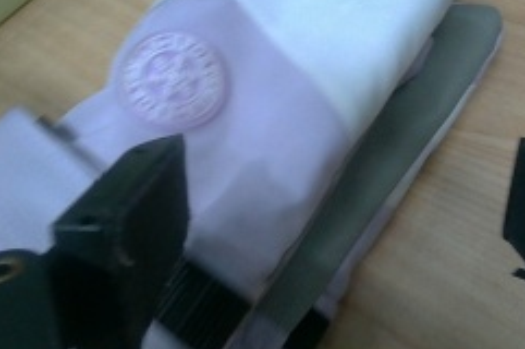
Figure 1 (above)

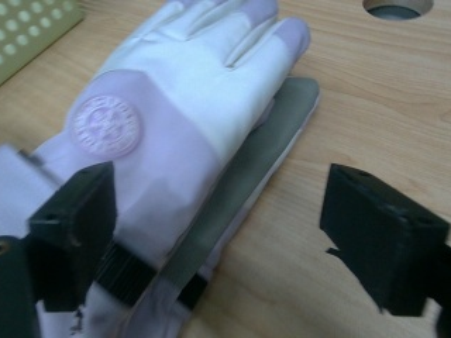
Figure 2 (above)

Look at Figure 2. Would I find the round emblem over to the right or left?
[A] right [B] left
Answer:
B
